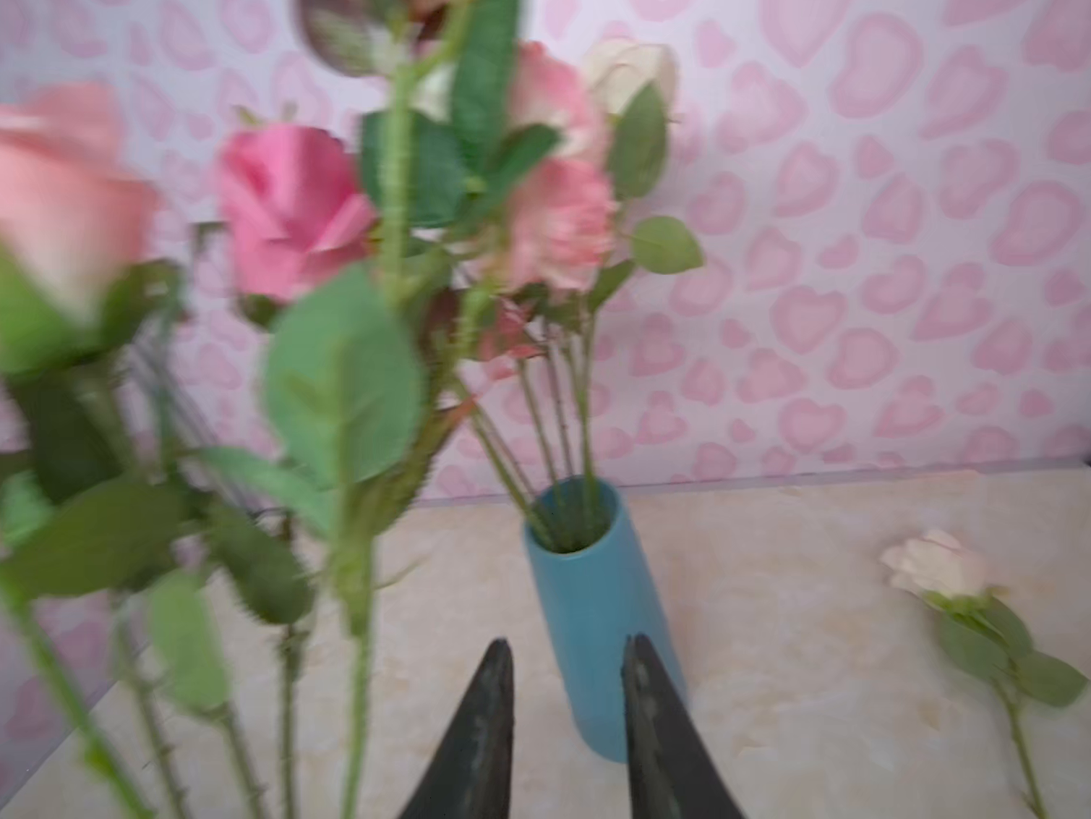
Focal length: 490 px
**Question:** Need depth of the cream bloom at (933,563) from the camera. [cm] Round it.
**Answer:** Its depth is about 42 centimetres.

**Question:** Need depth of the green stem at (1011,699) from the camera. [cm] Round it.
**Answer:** Its depth is about 36 centimetres.

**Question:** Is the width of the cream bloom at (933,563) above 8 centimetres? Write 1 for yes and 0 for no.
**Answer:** 0

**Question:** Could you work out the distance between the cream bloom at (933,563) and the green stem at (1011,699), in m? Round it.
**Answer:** The distance is about 0.10 metres.

